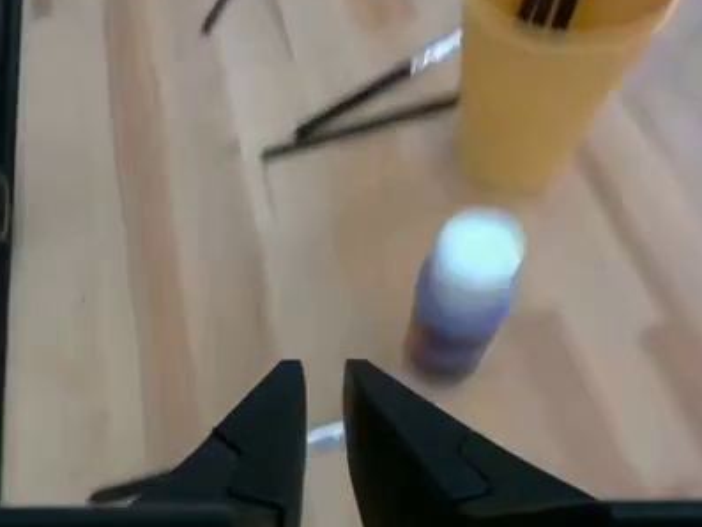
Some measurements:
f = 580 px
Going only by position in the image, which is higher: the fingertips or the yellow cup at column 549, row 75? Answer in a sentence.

The yellow cup at column 549, row 75 is higher in the image.

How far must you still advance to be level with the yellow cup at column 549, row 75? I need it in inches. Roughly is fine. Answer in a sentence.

The fingertips would come level with the yellow cup at column 549, row 75 after a forward move of 6 in.

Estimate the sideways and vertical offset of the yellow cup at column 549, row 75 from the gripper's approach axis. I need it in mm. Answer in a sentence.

Aligning the claw with the yellow cup at column 549, row 75 in gripper coordinates takes 98 mm right and 56 mm up.

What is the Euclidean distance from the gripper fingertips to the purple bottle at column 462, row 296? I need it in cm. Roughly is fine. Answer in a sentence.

The purple bottle at column 462, row 296 lies roughly 9 cm from the fingertips.

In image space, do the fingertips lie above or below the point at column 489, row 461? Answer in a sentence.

In the picture, the fingertips are above the point at column 489, row 461.

